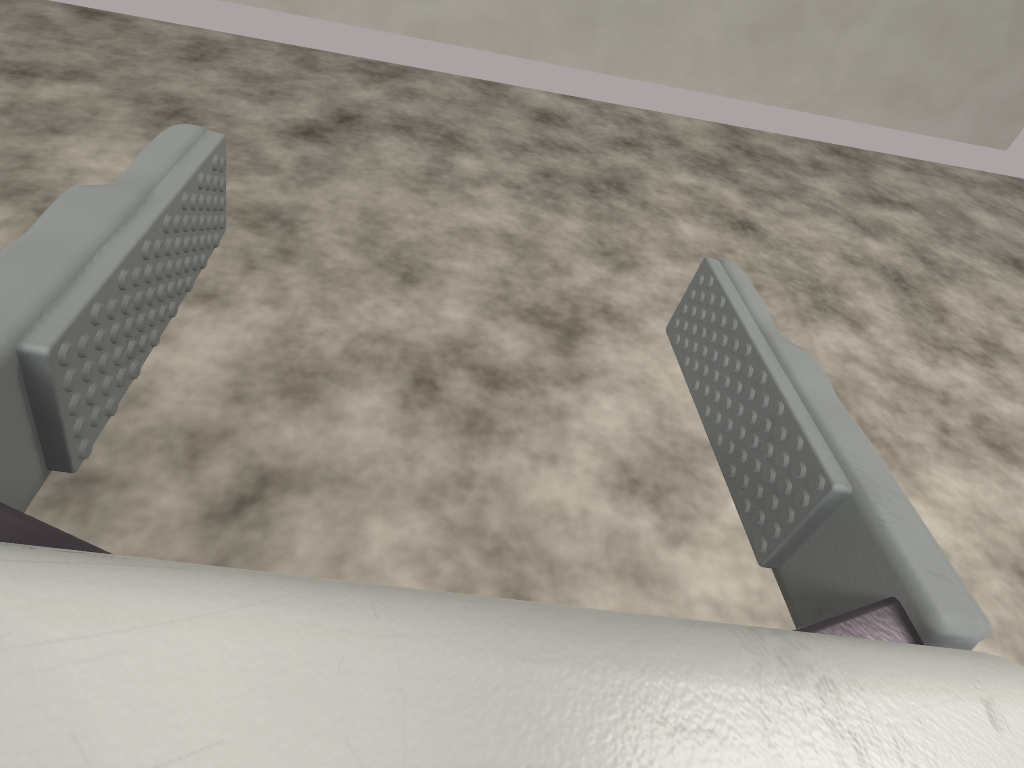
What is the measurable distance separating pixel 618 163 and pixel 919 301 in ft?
5.079

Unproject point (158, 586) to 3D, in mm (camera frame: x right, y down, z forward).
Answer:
(-24, 14, 43)

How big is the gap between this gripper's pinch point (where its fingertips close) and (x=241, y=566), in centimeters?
144.3

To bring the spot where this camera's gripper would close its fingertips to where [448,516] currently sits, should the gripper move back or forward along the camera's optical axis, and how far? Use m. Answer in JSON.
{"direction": "forward", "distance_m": 1.439}

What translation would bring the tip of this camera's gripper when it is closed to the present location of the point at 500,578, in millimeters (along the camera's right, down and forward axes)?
(-18, 489, 1348)

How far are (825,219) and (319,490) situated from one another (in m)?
2.922

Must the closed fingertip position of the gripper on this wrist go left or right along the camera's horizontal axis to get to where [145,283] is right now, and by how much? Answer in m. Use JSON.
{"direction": "left", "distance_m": 0.048}

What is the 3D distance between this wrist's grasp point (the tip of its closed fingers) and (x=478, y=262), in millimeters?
2284

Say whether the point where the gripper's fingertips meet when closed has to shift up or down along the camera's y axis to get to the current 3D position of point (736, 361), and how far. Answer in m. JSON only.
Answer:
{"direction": "down", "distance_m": 0.027}

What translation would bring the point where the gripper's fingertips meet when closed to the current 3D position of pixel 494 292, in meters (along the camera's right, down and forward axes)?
(-0.054, -0.297, 2.129)

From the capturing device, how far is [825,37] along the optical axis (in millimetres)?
4125

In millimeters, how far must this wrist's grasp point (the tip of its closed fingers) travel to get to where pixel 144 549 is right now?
1513

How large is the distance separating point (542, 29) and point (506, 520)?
11.524 ft

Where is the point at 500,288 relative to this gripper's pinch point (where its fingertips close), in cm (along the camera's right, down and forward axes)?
(-3.3, -31.5, 215.3)

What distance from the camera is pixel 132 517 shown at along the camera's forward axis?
1.418 meters

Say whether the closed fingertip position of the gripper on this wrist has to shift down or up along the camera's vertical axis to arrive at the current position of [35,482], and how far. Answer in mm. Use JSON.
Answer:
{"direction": "down", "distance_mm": 44}

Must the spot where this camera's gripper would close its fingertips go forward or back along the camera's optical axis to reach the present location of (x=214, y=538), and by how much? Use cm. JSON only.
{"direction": "forward", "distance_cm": 127.9}

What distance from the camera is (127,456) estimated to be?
1.523m

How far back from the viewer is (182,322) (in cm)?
186.7

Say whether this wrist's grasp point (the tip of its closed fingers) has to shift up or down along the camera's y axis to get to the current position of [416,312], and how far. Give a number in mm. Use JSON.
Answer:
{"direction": "up", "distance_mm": 207}
